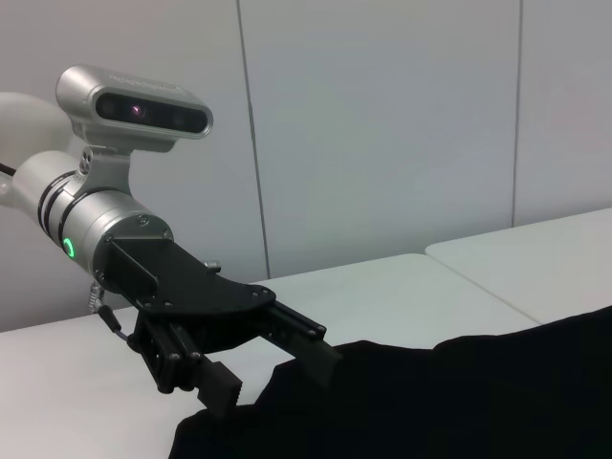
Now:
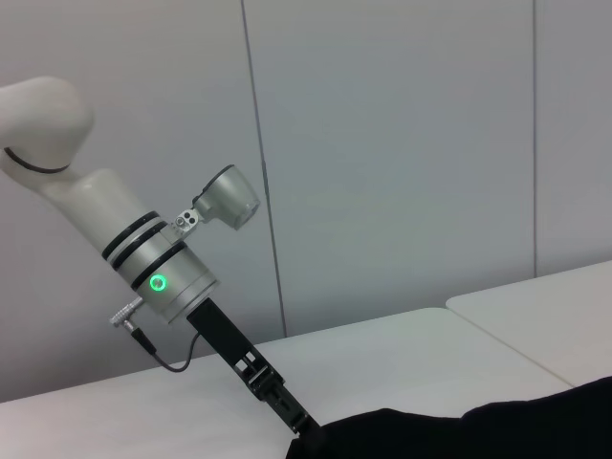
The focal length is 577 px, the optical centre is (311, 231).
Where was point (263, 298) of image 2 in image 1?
[248, 242]
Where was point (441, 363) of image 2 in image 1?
[417, 303]
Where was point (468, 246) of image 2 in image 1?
[448, 196]
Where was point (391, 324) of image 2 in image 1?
[371, 268]
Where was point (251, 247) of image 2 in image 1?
[237, 191]
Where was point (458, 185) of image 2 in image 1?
[441, 135]
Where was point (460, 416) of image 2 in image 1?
[432, 349]
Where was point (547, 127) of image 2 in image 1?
[530, 79]
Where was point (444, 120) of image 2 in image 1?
[429, 70]
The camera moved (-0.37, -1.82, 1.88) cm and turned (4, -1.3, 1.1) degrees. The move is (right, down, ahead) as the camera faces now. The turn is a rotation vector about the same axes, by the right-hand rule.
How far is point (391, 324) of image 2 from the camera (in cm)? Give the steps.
Same point in image 1: (371, 268)
Lens distortion: small
With the camera's turn undone = (371, 268) rotated by (-4, 1.3, -1.1) degrees = (386, 308)
Shift in y = 308 - 324 = -16 px
Pixels from centre = 308 - 231 = 77 px
Depth = (focal length * move down - pixels from centre * move ahead) / shift = (577 * (-1.82) - 77 * 1.88) / (-16) = (-1050.14 - 144.76) / (-16) = -1194.9 / (-16) = 74.7 cm
